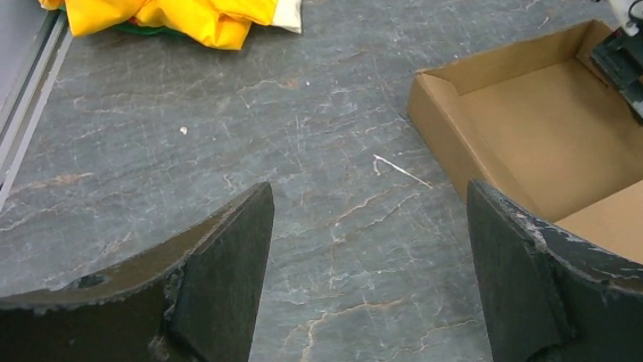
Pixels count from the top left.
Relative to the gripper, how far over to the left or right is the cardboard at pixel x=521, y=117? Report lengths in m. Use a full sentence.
Laterally, the cardboard at pixel x=521, y=117 lies away from the gripper tips by 0.177 m to the right.
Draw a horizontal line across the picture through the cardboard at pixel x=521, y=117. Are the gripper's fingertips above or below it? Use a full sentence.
The gripper's fingertips appear below the cardboard at pixel x=521, y=117 in the picture.
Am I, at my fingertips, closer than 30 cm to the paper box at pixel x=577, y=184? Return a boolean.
False
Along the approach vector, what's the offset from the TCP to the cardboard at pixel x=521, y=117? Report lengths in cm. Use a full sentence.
Moving straight along its axis, the tool tip reaches the level of the cardboard at pixel x=521, y=117 after 25.7 cm.
